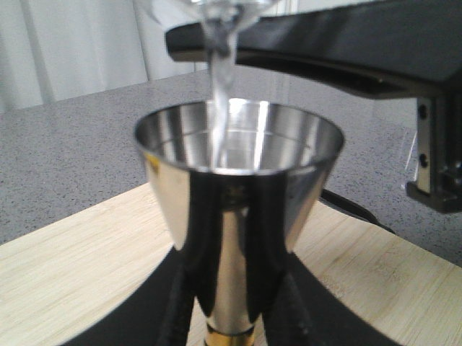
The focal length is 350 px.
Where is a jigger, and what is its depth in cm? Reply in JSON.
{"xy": [236, 214], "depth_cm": 6.6}
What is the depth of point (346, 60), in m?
0.09
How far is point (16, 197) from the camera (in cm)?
34.6
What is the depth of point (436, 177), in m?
0.10
